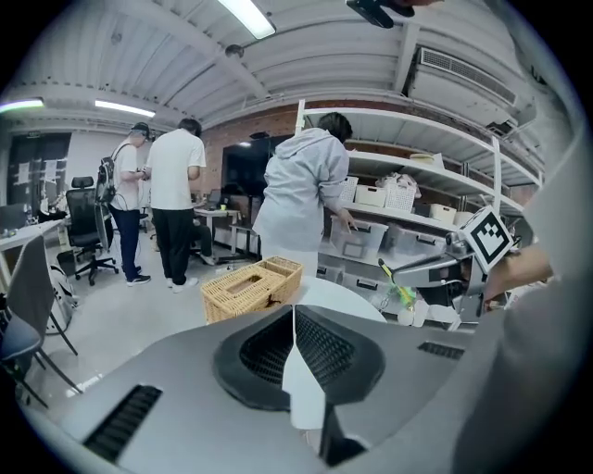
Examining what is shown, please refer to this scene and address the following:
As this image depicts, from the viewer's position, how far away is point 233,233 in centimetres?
224.5

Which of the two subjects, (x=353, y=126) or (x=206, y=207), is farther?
(x=206, y=207)

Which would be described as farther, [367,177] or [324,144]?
[367,177]

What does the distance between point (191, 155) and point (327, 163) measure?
1.18m

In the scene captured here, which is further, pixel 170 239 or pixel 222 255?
pixel 222 255

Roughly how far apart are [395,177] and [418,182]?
0.60 meters

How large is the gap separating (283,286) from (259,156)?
164.7 cm

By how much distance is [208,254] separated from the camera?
5.896ft

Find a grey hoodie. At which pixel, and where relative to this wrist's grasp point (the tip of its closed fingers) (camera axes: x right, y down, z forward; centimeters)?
(301, 190), offset (2.2, -28.3, 52.6)

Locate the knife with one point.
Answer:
(386, 267)

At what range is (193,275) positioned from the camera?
4.929 ft

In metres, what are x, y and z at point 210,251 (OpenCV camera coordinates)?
(-1.200, 0.178, 1.812)

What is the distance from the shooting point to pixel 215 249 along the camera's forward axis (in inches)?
92.86

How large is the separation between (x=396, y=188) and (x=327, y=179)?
0.75 metres

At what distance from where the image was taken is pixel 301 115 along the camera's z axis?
1078 mm

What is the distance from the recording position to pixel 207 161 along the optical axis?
2516mm

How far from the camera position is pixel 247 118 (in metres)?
1.99

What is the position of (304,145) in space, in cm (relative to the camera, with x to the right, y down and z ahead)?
(4.5, -45.3, 60.4)

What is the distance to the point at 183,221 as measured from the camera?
106.1 centimetres
